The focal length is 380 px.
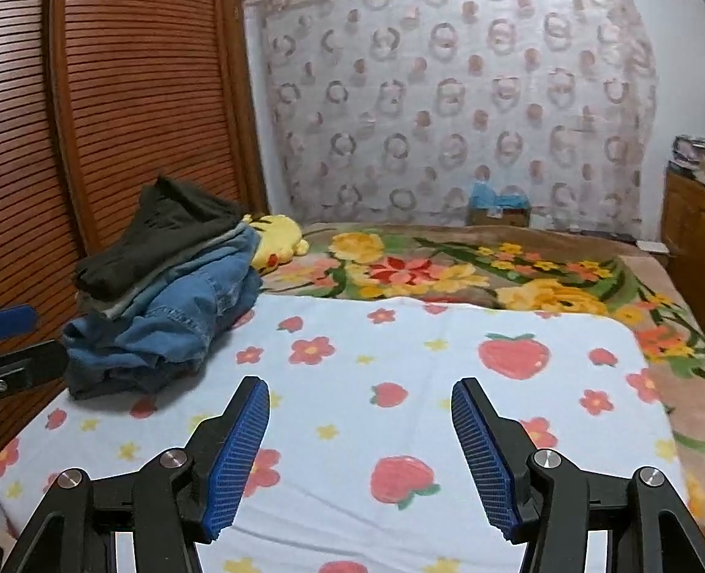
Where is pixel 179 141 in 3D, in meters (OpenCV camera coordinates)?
(-0.528, -0.445, 1.026)

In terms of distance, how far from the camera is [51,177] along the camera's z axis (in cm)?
65.6

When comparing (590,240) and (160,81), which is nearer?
(160,81)

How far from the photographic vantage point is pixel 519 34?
149.9cm

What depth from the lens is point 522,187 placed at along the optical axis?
72.85 inches

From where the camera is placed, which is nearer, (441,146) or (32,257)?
(32,257)

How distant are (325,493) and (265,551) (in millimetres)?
64

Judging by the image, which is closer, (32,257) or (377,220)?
(32,257)

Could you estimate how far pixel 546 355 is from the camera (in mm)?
354

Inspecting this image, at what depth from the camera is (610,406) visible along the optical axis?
0.277 m

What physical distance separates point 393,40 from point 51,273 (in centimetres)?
188.5

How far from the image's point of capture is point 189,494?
69 mm

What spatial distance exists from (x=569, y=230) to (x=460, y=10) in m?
1.309

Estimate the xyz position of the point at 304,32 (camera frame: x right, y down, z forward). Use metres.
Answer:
(-0.280, -1.459, 1.836)

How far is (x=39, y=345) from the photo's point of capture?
0.120m

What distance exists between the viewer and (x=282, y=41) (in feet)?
6.214

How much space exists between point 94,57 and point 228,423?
3.414 feet
